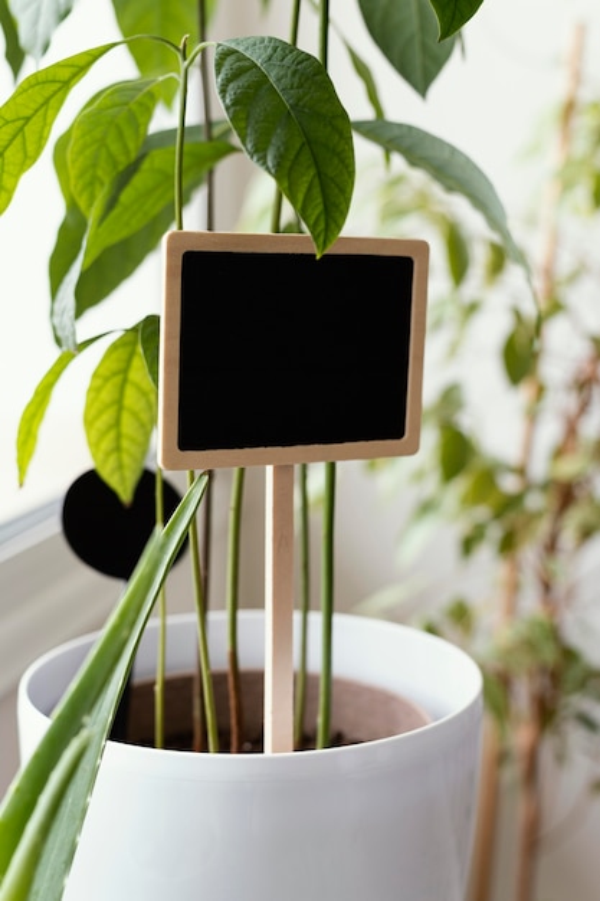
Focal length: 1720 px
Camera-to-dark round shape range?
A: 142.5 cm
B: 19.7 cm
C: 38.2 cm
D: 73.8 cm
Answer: D
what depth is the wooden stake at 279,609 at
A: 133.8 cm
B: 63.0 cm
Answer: B
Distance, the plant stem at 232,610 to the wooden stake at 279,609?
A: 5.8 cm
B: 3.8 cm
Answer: B
